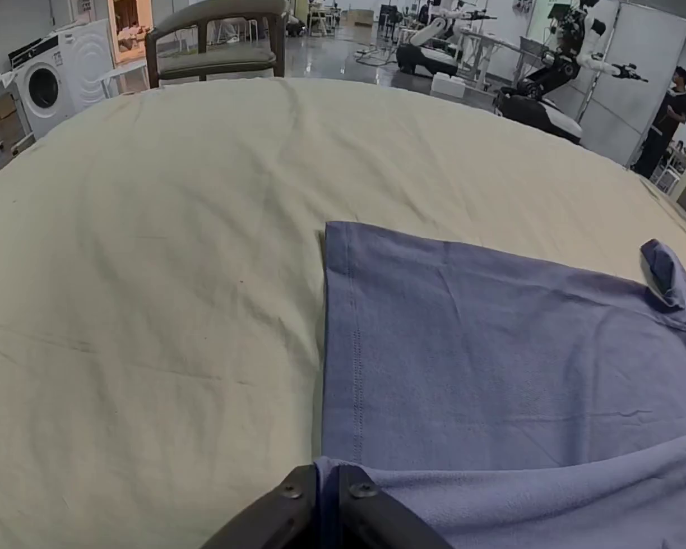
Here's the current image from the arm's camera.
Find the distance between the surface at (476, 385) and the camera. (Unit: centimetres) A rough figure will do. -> 18 centimetres
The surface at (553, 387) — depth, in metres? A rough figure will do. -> 0.19 metres
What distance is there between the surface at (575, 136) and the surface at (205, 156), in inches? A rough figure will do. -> 106 inches
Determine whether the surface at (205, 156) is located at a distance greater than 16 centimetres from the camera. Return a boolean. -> True
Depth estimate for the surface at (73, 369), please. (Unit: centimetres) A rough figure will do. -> 16 centimetres
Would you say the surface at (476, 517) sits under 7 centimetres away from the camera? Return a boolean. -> False
